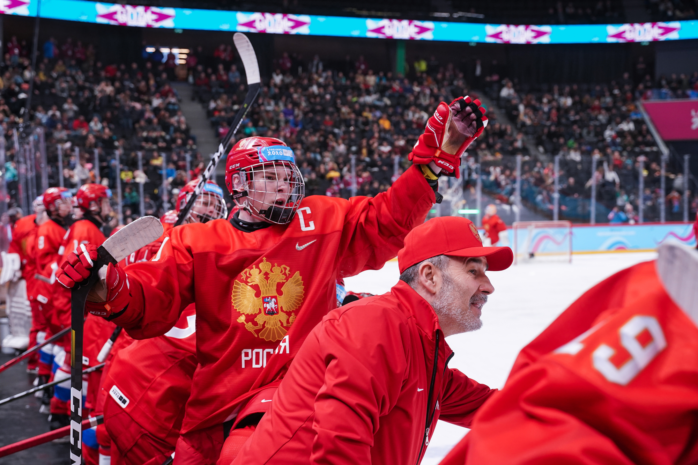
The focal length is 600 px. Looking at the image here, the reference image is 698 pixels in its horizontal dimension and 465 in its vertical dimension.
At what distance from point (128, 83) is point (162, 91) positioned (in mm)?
944

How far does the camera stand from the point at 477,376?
4176 mm

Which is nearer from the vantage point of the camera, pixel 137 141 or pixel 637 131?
pixel 137 141

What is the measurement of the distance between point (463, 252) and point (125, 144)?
13978 mm

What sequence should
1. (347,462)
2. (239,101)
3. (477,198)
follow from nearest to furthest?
(347,462)
(477,198)
(239,101)

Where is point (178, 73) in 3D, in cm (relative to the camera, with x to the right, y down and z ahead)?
(-547, -512, 1928)

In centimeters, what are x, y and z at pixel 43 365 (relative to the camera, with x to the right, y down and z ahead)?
(-262, 114, 514)

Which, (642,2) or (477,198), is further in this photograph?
(642,2)

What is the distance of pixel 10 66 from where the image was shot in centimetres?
1545

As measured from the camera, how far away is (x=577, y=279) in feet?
29.9

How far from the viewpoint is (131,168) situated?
36.7ft

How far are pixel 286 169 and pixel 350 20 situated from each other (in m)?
19.6

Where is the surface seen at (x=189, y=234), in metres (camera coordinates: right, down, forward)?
(-0.53, 0.01, 1.98)

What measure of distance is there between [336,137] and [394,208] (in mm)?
14876

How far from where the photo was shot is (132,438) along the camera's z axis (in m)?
2.37

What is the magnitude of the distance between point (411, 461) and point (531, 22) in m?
23.9

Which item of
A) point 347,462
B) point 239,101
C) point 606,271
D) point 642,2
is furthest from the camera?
point 642,2

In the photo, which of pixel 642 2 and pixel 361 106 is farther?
pixel 642 2

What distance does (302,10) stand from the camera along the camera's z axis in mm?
20250

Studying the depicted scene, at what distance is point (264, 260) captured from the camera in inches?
76.9

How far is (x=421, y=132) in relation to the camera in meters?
18.0

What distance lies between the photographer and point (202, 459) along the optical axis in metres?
1.93

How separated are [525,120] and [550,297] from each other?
1350cm
